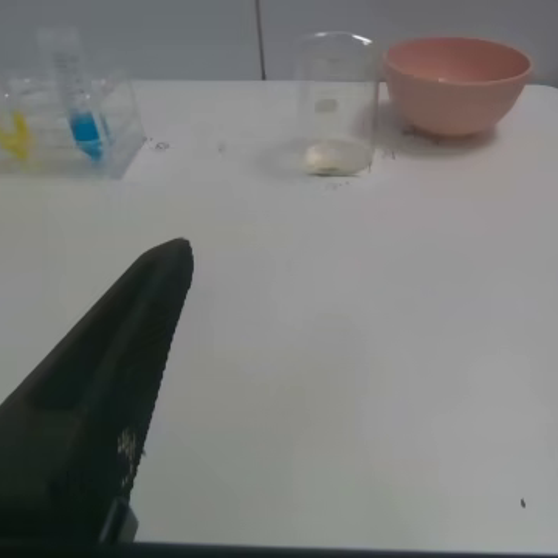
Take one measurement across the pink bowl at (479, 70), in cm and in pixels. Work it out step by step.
Actual size ~ 12.6 cm
Opposite edges: (388, 86), (523, 86)
Size in pixels = 523 - 388 = 135 px
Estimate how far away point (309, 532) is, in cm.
23.0
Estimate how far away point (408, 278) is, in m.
0.364
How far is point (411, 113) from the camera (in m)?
0.501
